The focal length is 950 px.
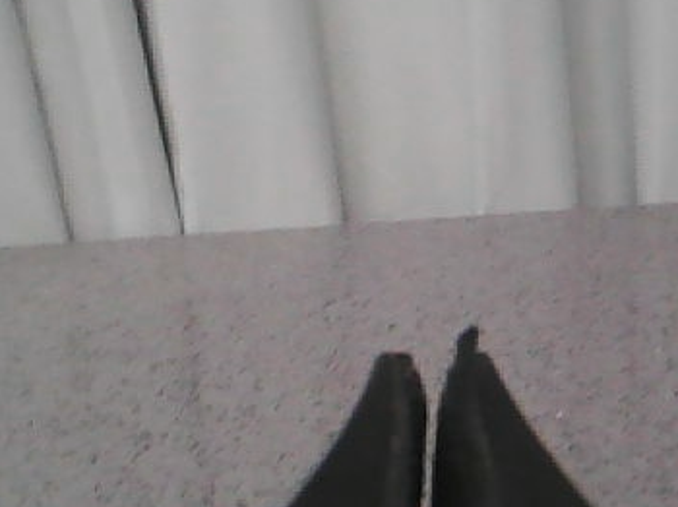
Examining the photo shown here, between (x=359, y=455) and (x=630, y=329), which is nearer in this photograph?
(x=359, y=455)

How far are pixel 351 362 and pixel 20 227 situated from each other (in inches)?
11.68

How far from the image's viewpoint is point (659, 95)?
59.7 cm

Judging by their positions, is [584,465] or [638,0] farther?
[638,0]

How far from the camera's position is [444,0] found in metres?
0.603

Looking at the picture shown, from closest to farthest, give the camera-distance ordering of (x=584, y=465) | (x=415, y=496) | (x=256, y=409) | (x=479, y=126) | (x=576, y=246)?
(x=415, y=496) < (x=584, y=465) < (x=256, y=409) < (x=576, y=246) < (x=479, y=126)

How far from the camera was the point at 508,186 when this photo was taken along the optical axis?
620mm

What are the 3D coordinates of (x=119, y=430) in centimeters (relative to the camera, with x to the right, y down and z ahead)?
(-9.2, 7.4, 43.0)

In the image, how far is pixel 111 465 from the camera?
0.405m

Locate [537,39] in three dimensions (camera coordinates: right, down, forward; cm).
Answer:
(12.4, -13.4, 58.1)

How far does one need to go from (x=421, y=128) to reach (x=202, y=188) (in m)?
0.150

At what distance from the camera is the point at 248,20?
592 mm

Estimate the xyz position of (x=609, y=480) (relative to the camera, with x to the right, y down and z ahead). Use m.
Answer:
(0.099, 0.083, 0.355)

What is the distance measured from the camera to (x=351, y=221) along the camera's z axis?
677 millimetres

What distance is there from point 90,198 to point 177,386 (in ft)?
0.755

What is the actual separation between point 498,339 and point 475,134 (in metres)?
0.185

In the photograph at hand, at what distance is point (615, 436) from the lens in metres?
0.380

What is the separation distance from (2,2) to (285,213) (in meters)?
0.219

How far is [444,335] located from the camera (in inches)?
18.73

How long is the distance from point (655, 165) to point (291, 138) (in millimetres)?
242

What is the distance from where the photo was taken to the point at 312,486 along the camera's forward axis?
0.085 m

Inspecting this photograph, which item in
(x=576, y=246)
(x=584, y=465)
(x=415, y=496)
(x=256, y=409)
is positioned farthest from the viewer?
(x=576, y=246)

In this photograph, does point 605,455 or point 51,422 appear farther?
point 51,422
